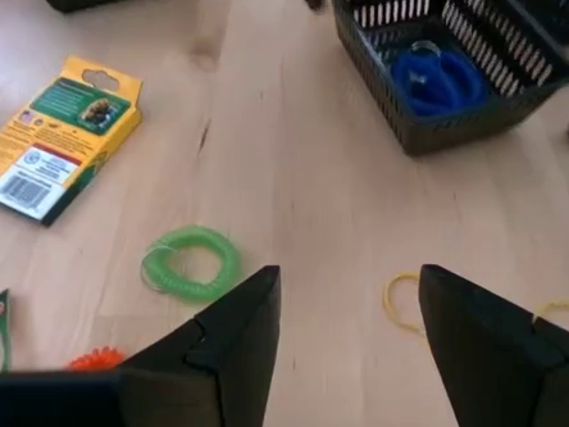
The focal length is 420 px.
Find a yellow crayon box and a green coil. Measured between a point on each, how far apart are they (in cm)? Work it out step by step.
Yellow crayon box: pixel (37, 163), depth ≈ 25.9 cm
Green coil: pixel (191, 236), depth ≈ 24.3 cm
Difference across the image ≈ 11.1 cm
Depth difference = 25.9 - 24.3 = 1.6 cm
Straight-line distance = √(difference across the image² + depth difference²) = √(11.1² + 1.6²) = 11.2 cm
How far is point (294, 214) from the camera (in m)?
0.254
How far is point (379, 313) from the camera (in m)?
0.224
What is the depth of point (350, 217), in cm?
25.4
